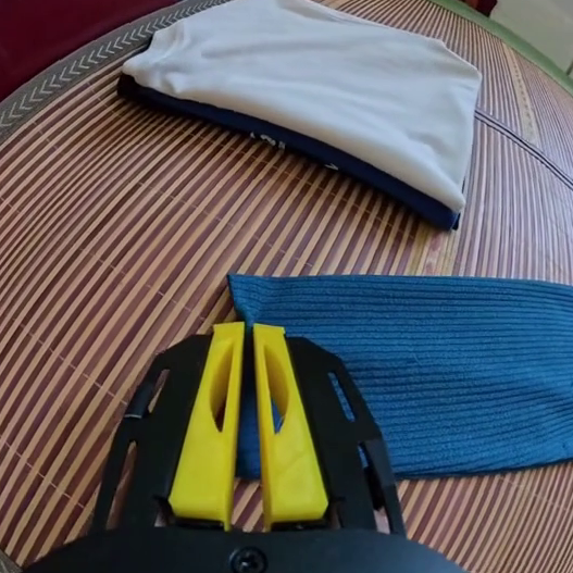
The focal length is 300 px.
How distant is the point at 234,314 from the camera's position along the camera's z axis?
203 millimetres

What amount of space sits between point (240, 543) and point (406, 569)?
0.109 feet

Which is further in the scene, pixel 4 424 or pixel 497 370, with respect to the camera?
pixel 497 370

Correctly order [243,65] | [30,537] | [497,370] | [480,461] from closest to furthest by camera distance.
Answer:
1. [30,537]
2. [480,461]
3. [497,370]
4. [243,65]

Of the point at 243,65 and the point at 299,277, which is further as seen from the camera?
the point at 243,65

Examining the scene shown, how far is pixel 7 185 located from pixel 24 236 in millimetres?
74

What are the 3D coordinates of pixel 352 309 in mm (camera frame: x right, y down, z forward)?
(47, 15, 215)

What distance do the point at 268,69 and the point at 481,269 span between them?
276mm

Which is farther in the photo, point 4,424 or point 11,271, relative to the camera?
point 11,271

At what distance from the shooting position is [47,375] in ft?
0.52

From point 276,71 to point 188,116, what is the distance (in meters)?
0.10

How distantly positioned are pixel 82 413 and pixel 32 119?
289 millimetres

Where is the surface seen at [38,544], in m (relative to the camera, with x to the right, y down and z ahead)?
(-0.158, 0.166, 0.106)

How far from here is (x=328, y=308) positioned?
0.21 meters

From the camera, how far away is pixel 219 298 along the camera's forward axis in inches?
8.15

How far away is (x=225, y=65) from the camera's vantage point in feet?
0.84

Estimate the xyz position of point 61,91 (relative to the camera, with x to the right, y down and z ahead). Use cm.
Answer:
(-22.2, -21.6, 22.9)

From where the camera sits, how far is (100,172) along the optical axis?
239 millimetres

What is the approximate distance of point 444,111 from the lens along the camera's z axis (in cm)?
27.6

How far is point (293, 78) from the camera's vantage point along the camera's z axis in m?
0.27

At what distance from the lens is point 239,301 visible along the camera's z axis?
20.3 centimetres

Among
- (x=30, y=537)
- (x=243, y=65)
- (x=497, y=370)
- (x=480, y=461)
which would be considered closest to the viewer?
(x=30, y=537)

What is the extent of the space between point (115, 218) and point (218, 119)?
0.447 ft
